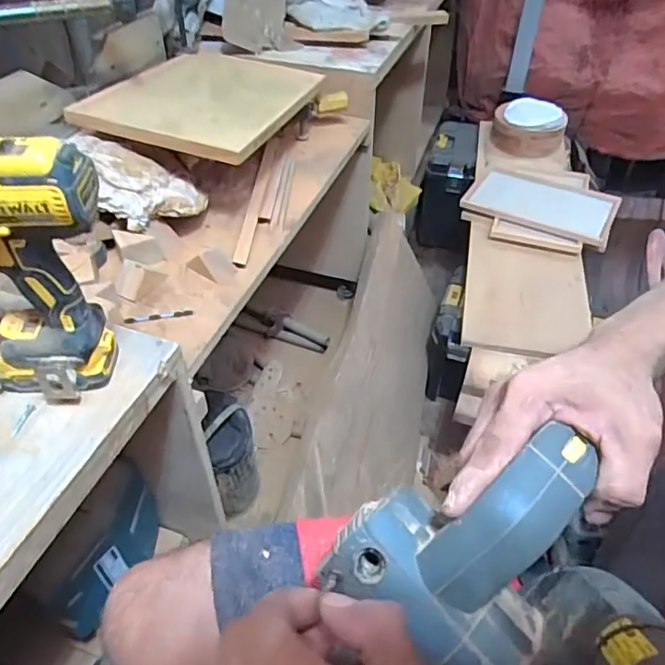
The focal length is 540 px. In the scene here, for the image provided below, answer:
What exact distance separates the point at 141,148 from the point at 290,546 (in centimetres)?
70.1

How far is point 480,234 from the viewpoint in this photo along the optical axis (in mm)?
1549

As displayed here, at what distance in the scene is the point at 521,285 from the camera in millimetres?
1417

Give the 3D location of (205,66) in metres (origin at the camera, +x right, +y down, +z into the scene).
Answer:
(-0.247, -0.518, 1.056)

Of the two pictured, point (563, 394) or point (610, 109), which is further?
point (610, 109)

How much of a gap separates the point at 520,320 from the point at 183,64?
0.939 meters

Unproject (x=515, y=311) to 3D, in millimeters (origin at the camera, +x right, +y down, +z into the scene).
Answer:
(455, -52, 1348)

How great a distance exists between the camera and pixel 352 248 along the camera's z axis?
1.546 m

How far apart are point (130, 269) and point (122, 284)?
24mm

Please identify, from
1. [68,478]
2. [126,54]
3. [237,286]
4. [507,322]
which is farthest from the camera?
[507,322]

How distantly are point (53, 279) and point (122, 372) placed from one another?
0.415 ft

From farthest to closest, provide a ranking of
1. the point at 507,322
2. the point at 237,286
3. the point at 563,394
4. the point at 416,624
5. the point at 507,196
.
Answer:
1. the point at 507,196
2. the point at 507,322
3. the point at 237,286
4. the point at 563,394
5. the point at 416,624

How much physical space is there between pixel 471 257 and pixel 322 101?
60.6cm

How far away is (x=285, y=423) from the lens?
125.9 cm

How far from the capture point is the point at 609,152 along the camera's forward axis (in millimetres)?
2080

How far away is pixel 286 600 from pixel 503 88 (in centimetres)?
216.0

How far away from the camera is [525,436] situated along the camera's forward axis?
294 mm

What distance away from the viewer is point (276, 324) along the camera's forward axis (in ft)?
4.940

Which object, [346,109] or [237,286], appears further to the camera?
[346,109]

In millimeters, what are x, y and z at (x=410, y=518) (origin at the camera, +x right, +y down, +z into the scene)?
(44, 104, 305)

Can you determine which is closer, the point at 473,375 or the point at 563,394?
the point at 563,394

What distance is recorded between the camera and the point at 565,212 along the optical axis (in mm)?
1517

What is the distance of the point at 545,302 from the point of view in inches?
53.69
